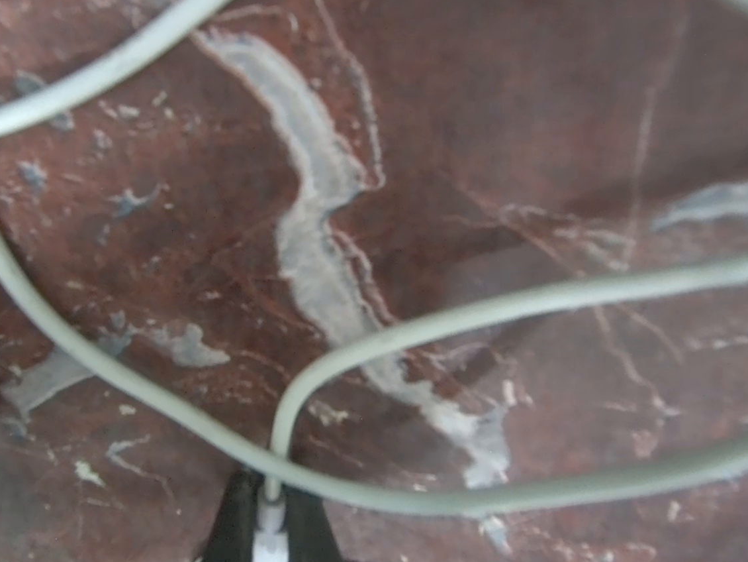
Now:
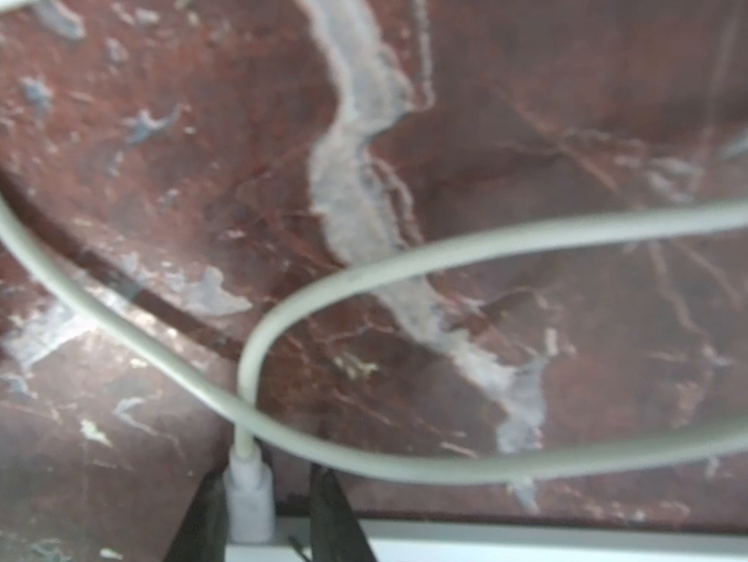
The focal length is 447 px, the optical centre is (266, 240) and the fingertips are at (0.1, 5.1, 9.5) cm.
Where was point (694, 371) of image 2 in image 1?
[646, 420]
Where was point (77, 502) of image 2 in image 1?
[73, 537]
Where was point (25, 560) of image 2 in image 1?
out of view
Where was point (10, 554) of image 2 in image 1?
out of view
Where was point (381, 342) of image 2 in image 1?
[351, 392]
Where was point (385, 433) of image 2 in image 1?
[360, 475]
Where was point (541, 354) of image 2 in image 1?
[501, 404]
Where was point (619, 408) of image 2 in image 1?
[579, 454]
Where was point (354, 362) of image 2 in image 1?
[326, 410]
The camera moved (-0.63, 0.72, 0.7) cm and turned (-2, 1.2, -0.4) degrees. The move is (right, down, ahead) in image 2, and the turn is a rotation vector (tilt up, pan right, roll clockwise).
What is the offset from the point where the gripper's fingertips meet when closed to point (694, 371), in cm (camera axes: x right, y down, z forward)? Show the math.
Match in image 1: (646, 420)
Lens distortion: small
With the camera's turn undone = (646, 420) rotated by (2, -1.2, 0.4) degrees = (624, 402)
Disparity in x = 624 - 694 = -70 px
Pixels from centre = 624 - 266 = 358 px
Depth = (focal length * move right - pixels from centre * move ahead) / disparity = (447 * (-0.63) - 358 * 0.7) / (-70) = (-281.61 - 250.6) / (-70) = -532.21 / (-70) = 7.6 cm
Right of the camera = (x - centre x) * depth / focal length = (694 - 266) * 7.6 / 447 = 7.3 cm
Down from the camera = (y - centre y) * depth / focal length = (371 - 240) * 7.6 / 447 = 2.2 cm
From the fingertips = (right, down, depth) - fingertips = (7.3, 2.2, 7.6) - (0.1, 5.1, 9.5) = (7.2, -2.9, -1.9) cm
Would the fingertips close on that exact spot? no
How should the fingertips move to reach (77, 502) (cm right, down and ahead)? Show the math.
Match in image 1: (73, 537)
Lens distortion: small, but non-square pixels can throw off triangulation
Depth by eye ≈ 10.5 cm
Right of the camera ≈ -4.4 cm
Down from the camera ≈ 5.7 cm
From the fingertips = (right, down, depth) - fingertips = (-4.4, 5.7, 10.5) - (0.1, 5.1, 9.5) = (-4.5, 0.6, 1.0) cm
Would the fingertips close on that exact spot? maybe
